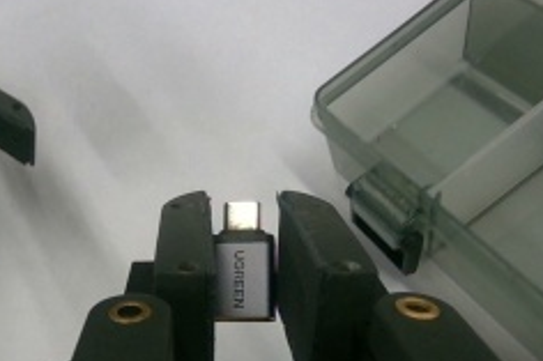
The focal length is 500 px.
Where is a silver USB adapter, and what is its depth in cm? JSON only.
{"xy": [245, 244], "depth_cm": 9.6}
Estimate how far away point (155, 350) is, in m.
0.063
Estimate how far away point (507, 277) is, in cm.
11.8
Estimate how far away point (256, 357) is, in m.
0.171
